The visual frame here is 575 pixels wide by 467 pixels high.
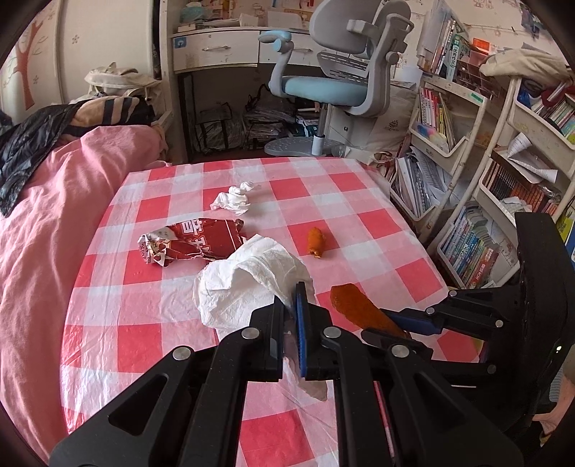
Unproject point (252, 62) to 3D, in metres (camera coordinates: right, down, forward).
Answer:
(-0.159, -0.821, 0.820)

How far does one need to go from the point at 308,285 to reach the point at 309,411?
13.0 centimetres

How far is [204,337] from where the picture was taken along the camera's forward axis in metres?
0.189

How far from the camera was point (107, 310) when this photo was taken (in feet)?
0.604

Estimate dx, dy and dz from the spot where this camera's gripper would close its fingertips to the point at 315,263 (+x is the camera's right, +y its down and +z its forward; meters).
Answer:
(0.036, 0.001, 0.135)

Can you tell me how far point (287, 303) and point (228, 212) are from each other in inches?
9.37

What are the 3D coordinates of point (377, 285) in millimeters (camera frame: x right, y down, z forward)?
(111, 62, 246)

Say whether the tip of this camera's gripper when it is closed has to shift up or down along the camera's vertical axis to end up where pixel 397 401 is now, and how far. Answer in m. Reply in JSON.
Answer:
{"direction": "down", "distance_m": 0.018}

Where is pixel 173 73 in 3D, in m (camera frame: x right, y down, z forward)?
(-0.537, -0.767, 0.754)

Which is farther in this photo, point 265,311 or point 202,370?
point 265,311

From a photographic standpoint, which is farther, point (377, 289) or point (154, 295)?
point (377, 289)

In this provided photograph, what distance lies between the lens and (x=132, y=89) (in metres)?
0.583

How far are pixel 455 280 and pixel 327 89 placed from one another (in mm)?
810

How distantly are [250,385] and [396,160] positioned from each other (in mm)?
969

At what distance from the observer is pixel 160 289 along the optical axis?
21.8 cm

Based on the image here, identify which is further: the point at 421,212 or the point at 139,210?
the point at 421,212

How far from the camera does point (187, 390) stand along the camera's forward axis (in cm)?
5.3

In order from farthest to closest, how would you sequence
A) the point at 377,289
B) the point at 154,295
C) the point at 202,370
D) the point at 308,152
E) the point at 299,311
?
the point at 308,152 > the point at 377,289 > the point at 154,295 > the point at 299,311 > the point at 202,370

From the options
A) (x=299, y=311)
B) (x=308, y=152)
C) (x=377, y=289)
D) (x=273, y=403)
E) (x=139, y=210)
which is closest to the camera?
(x=299, y=311)

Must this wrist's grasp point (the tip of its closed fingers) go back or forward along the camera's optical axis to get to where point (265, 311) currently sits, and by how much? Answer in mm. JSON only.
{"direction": "back", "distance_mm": 34}

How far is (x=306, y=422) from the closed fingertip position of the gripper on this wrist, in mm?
130

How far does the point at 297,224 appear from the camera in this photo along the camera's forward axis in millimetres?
309

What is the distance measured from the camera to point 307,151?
0.986 m

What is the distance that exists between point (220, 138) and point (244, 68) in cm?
56.6

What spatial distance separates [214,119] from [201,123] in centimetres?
8.9

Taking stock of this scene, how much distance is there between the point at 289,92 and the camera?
66.0 cm

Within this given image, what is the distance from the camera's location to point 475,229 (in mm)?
588
